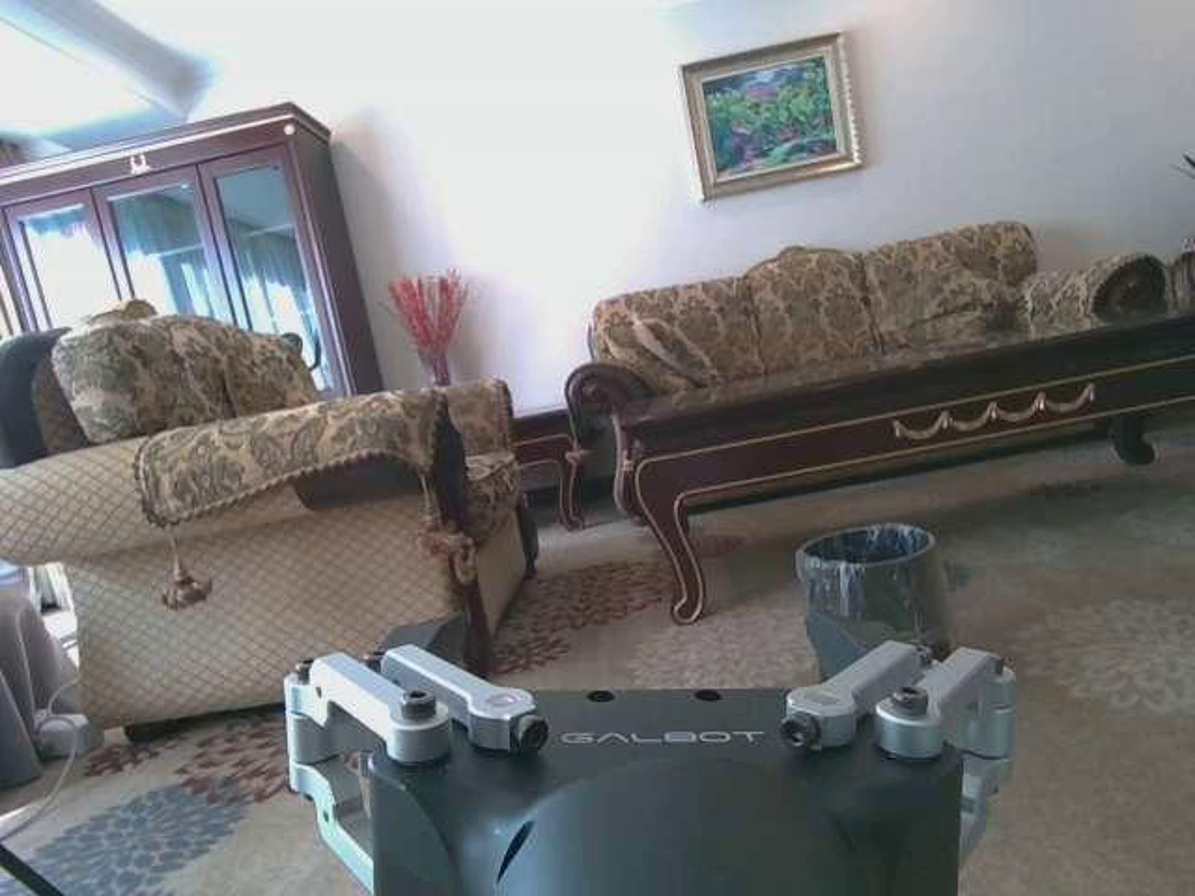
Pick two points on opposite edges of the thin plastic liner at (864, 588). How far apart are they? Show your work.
Physical size: about 20.9 cm
Endpoints: (805, 588), (943, 588)
Apparent size = 943 - 805 = 138 px
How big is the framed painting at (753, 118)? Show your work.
Physical size: about 76.5 cm
Endpoints: (693, 131), (851, 99)
Apparent size = sqrt((851 - 693)^2 + (131 - 99)^2) = 161 px
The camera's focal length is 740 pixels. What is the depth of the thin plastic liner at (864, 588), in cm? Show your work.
Distance from the camera = focal length * physical size / apparent size = 740 * 20.9 / 138 = 112.1 cm
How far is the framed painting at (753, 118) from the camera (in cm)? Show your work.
Distance from the camera = focal length * physical size / apparent size = 740 * 76.5 / 161 = 351.6 cm
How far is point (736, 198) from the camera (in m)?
3.620
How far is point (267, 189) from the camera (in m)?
3.343
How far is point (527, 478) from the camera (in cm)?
365.2
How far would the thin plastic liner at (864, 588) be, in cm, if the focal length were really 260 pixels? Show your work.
Distance from the camera = focal length * physical size / apparent size = 260 * 20.9 / 138 = 39.4 cm
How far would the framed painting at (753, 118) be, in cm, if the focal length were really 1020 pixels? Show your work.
Distance from the camera = focal length * physical size / apparent size = 1020 * 76.5 / 161 = 484.7 cm
